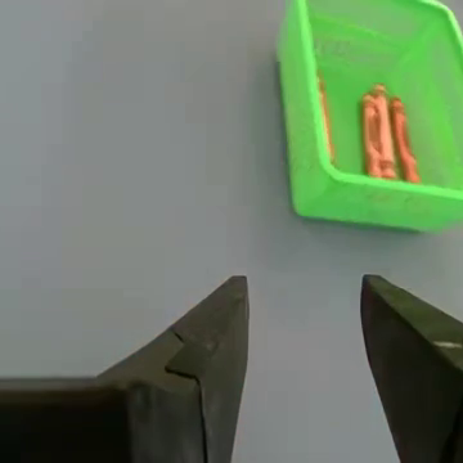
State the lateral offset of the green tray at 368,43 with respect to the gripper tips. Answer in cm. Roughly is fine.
Right 6 cm.

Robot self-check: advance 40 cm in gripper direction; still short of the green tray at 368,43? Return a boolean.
False

